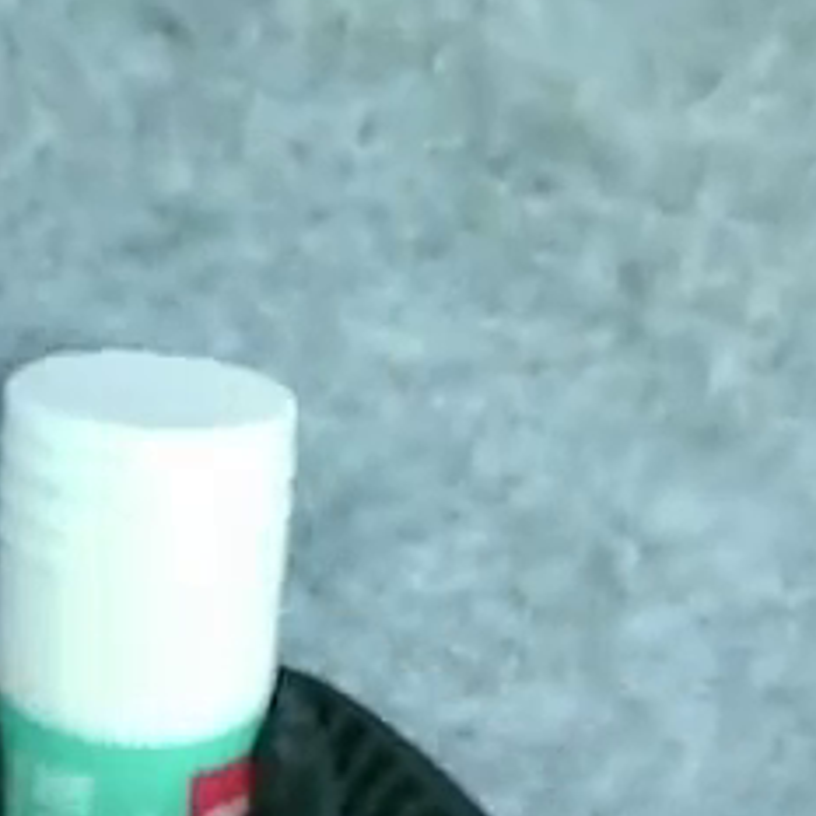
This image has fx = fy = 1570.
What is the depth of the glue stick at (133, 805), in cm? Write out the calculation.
Physical size ≈ 1.7 cm
Edge pixels: (3, 799), (248, 811)
Size in the image = √((248 - 3)² + (811 - 799)²) = 245 px
Depth = focal length · physical size / size in the image = 1570 · 1.7 / 245 = 10.9 cm
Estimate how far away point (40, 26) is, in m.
0.107
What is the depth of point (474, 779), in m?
0.125
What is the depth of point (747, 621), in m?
0.120
